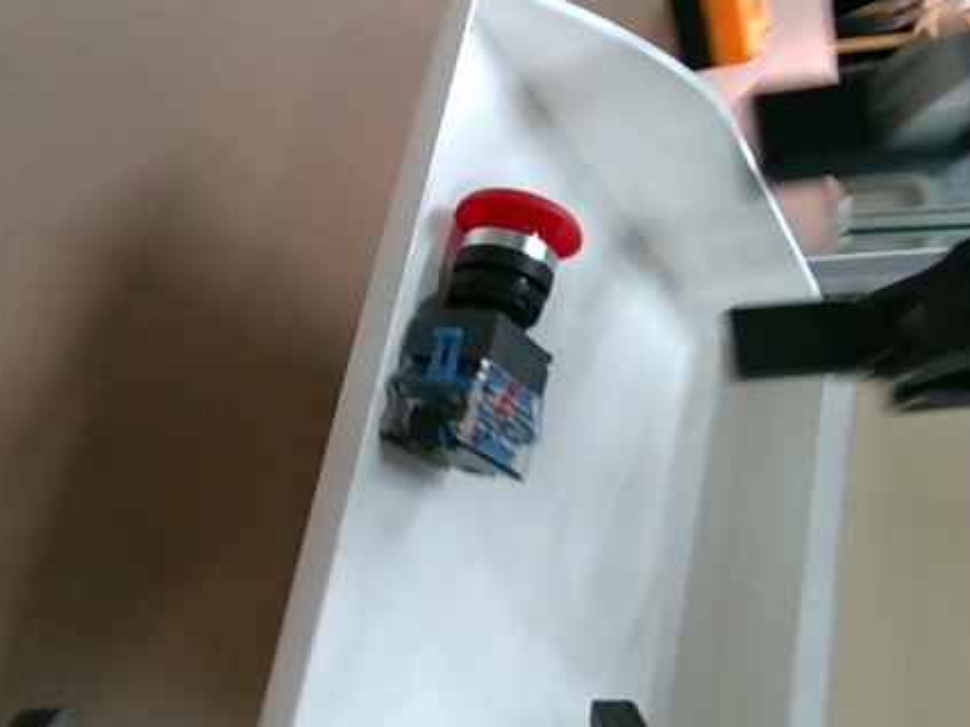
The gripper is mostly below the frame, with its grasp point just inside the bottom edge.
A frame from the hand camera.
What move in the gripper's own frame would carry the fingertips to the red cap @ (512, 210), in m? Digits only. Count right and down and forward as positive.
0.048, -0.108, 0.119
